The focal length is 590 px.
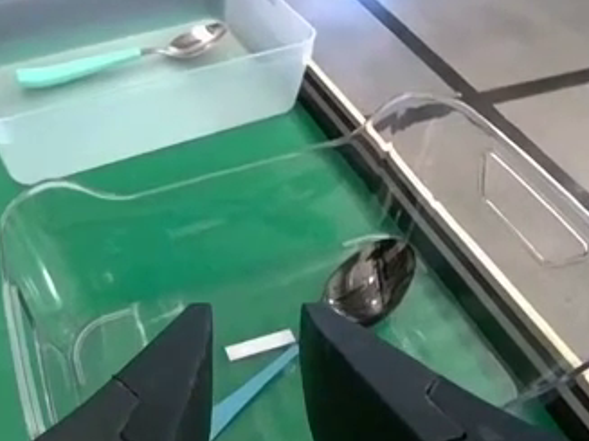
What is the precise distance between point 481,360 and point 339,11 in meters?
2.142

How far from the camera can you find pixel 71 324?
33.5 cm

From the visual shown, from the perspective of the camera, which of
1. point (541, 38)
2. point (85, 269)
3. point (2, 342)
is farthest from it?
point (541, 38)

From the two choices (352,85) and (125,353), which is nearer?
(125,353)

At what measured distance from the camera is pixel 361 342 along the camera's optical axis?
89mm

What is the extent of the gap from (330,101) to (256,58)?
0.083 m

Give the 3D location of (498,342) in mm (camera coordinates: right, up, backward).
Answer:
(115, -71, -353)

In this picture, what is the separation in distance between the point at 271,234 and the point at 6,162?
19.3cm

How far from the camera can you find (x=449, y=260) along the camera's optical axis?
38.1cm

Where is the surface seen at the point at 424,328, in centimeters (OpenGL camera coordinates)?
(7.6, -6.4, -35.9)

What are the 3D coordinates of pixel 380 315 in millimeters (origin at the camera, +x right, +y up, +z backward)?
(48, -54, -342)

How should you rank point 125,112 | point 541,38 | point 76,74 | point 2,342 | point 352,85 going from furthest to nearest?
1. point 541,38
2. point 352,85
3. point 76,74
4. point 125,112
5. point 2,342

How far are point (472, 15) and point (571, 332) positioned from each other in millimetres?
2209

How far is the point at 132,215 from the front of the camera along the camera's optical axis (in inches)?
15.68

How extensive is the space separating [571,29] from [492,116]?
671 millimetres

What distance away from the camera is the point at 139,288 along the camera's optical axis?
358 mm

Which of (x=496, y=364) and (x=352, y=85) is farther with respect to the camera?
(x=352, y=85)

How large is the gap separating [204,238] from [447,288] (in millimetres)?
158

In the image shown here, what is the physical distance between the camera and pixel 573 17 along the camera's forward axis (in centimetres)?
236.3

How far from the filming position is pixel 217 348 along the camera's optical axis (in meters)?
0.335

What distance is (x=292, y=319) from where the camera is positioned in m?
0.354

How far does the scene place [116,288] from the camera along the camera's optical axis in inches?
14.01
